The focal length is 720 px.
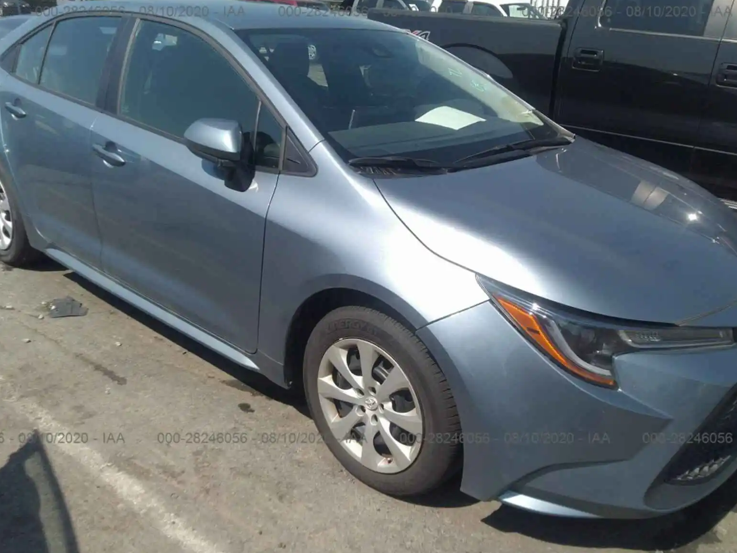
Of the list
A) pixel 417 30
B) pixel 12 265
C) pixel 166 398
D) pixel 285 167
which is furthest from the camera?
pixel 417 30

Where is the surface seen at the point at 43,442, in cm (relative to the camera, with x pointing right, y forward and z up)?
(-135, 307, -69)

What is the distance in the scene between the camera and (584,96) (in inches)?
208

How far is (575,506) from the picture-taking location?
2313 mm

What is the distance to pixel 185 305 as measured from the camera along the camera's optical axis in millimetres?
3311

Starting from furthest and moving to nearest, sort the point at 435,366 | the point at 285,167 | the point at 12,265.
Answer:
the point at 12,265, the point at 285,167, the point at 435,366

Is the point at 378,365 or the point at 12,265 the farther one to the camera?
the point at 12,265

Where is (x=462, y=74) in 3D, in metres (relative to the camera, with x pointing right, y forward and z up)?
(0.49, 3.78, 1.07)

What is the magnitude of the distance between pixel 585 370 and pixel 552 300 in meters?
0.23

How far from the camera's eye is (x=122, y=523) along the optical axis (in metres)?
2.64

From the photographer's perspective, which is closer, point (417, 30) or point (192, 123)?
point (192, 123)

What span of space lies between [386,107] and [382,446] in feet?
4.83

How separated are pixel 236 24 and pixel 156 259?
3.73ft

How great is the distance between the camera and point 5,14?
2156 cm

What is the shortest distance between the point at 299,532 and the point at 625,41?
13.6ft

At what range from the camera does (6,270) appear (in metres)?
4.78

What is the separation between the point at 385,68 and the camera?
343 centimetres

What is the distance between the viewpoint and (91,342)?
3898mm

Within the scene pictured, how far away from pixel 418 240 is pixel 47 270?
3.29 metres

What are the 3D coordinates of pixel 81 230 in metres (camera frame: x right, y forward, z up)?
(-1.51, 3.86, 0.24)

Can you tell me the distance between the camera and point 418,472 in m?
2.58

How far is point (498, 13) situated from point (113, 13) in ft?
47.5

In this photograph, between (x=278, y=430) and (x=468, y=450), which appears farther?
(x=278, y=430)
